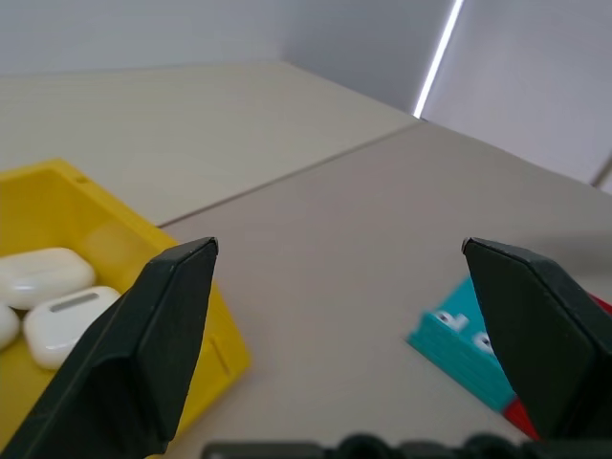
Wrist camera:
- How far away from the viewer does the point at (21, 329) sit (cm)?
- It's about 21.1 centimetres away.
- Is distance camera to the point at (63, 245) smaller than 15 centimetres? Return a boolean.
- False
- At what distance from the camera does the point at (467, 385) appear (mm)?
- The camera is 241 millimetres from the point at (467, 385).
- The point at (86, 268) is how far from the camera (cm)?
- Its depth is about 22.4 centimetres.
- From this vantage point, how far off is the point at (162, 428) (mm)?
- It's about 66 millimetres away.
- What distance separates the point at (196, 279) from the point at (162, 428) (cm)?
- It comes to 3.1 centimetres.
